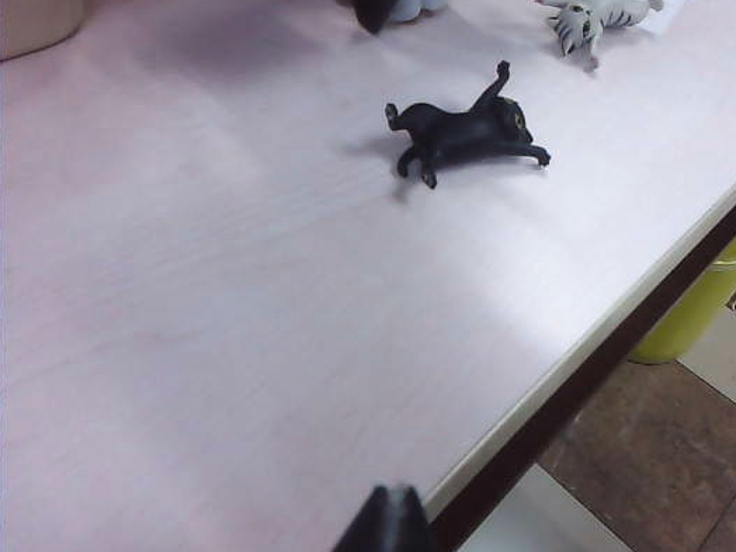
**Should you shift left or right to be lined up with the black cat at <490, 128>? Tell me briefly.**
Horizontally, the black cat at <490, 128> is offset from the gripper to the right.

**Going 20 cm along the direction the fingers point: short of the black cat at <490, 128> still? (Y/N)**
N

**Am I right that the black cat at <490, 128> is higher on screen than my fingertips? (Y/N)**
Y.

